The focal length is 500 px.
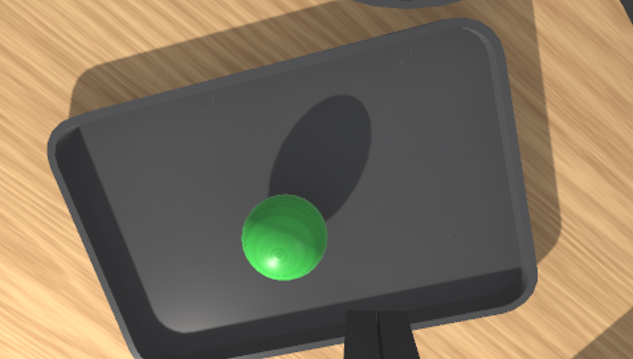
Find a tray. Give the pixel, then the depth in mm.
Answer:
(326, 139), 255 mm

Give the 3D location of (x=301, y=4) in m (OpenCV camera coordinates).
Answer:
(-0.007, -0.085, 0.239)

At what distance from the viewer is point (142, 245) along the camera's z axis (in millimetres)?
283

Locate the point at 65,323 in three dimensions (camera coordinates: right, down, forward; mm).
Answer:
(-151, 87, 307)

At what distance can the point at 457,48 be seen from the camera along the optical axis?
236 millimetres

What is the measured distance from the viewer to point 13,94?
26.5cm

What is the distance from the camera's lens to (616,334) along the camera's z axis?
0.917ft

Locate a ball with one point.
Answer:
(284,237)

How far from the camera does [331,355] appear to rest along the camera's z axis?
0.299 m

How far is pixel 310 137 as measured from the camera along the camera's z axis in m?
0.256

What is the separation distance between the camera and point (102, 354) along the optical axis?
31.1cm

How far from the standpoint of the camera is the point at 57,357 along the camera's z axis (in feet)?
1.032
